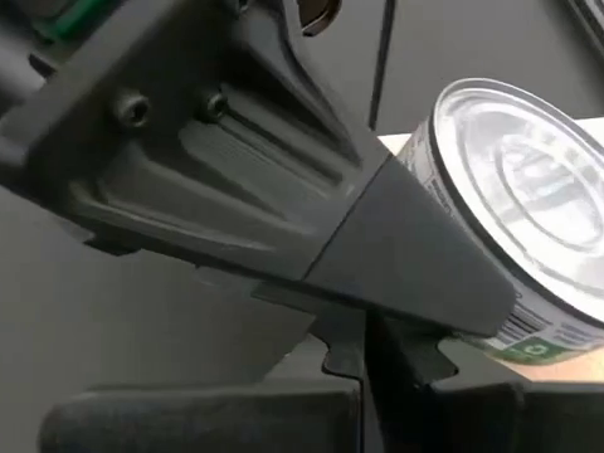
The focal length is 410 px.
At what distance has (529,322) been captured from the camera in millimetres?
98

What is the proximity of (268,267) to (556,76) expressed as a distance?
1.116 ft

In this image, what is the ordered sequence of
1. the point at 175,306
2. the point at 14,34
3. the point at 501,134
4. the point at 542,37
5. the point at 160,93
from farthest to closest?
the point at 542,37 → the point at 175,306 → the point at 501,134 → the point at 14,34 → the point at 160,93

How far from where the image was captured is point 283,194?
2.69 inches

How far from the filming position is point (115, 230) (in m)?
0.065

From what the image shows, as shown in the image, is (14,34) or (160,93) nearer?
(160,93)

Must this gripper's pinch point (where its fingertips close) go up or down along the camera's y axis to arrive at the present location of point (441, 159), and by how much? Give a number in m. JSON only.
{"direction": "up", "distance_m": 0.036}

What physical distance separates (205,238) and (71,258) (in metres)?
0.213

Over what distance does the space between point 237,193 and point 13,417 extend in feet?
0.687

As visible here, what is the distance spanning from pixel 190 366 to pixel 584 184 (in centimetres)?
19.0

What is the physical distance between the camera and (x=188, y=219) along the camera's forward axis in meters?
0.066

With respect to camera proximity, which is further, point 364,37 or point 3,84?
point 364,37

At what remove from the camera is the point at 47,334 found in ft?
0.724

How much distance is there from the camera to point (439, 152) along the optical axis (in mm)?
102

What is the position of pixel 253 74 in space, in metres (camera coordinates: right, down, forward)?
(-0.008, -0.026, 0.072)

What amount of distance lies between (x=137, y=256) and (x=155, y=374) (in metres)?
0.069

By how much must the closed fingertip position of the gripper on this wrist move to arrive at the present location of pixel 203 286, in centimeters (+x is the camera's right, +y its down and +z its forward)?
(-7.1, 1.5, 12.3)

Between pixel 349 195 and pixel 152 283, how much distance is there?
0.192 meters

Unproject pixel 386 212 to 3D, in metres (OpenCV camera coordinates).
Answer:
(0.015, -0.002, 0.069)

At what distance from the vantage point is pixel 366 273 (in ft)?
0.221

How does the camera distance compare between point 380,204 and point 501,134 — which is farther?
point 501,134

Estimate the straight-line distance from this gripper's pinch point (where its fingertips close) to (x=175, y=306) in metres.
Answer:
0.148

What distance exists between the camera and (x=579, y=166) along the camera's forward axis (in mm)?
119

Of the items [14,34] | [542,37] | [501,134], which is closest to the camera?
[14,34]

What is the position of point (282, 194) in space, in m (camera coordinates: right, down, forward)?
(-0.003, -0.005, 0.068)

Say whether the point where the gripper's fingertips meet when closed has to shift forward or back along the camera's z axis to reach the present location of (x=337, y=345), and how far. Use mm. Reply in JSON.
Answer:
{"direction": "back", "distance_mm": 38}

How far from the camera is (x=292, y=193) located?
68 mm
